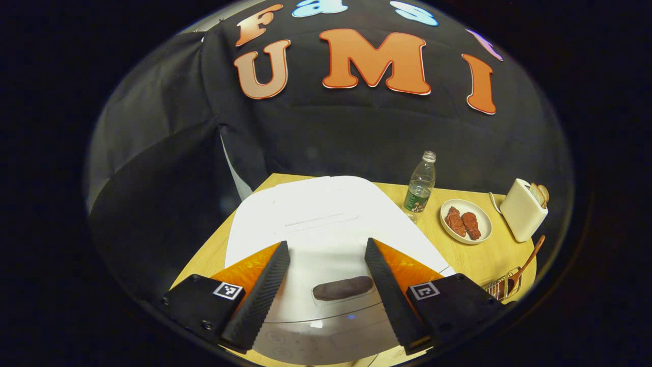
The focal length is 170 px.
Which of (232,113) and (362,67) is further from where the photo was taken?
(232,113)

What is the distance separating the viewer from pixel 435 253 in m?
0.13

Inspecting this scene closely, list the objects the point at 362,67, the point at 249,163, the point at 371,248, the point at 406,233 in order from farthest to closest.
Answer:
the point at 249,163 > the point at 362,67 > the point at 406,233 > the point at 371,248

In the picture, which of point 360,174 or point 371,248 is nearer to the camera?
point 371,248

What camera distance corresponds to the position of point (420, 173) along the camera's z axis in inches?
12.76

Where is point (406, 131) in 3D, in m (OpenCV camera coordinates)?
(0.273, -0.206, 0.474)

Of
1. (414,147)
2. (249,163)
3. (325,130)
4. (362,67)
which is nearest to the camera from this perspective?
(362,67)

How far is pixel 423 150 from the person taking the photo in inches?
19.37

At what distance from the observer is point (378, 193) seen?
0.24m

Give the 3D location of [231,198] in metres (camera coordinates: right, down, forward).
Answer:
(-0.590, 0.089, 0.889)

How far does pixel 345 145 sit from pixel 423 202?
35.8 cm

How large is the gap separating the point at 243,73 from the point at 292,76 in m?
0.26

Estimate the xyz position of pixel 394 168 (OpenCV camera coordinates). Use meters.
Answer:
(0.261, -0.071, 0.578)

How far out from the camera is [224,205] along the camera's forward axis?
0.83 m

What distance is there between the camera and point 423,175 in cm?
32.1

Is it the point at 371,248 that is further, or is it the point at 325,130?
the point at 325,130

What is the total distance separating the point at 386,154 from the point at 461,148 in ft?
1.00

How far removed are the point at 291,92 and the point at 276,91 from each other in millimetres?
70

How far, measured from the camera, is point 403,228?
0.567ft

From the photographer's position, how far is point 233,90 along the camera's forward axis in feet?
1.82

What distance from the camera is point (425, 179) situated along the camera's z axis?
322mm

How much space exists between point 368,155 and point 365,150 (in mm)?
25

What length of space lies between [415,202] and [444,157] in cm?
29.7
